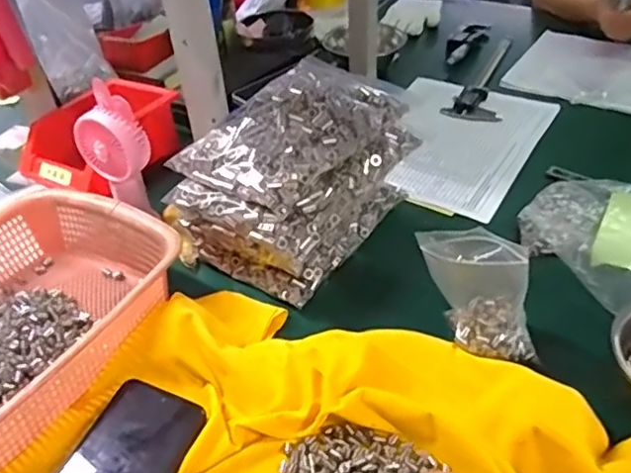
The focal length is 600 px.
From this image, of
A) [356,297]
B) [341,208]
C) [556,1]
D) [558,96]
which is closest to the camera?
[341,208]

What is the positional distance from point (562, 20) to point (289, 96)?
0.761 meters

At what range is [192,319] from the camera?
502 millimetres

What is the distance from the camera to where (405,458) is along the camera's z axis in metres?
0.439

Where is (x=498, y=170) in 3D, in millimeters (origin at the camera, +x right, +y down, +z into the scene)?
(227, -81, 748)

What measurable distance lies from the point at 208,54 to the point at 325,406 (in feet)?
1.110

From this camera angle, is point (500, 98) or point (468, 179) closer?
point (468, 179)

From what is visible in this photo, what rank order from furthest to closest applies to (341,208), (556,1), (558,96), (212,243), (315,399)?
(556,1)
(558,96)
(212,243)
(341,208)
(315,399)

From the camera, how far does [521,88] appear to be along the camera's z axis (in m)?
0.906

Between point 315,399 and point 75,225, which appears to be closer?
point 315,399

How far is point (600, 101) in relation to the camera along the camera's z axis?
0.848m

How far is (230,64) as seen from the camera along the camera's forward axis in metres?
1.018

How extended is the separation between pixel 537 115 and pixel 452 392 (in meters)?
0.493

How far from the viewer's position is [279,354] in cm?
49.0

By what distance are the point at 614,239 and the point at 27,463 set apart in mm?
569

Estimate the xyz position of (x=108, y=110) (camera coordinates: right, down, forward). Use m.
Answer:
(-0.207, -0.126, 0.594)

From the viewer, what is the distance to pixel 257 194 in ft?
1.723

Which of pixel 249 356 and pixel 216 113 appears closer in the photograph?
pixel 249 356

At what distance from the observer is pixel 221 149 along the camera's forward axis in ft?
1.848

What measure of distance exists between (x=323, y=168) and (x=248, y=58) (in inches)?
21.34

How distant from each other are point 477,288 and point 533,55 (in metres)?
0.580

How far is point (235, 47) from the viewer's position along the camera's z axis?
1014mm

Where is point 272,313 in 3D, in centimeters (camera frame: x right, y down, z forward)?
(-4.1, 7.2, 55.6)
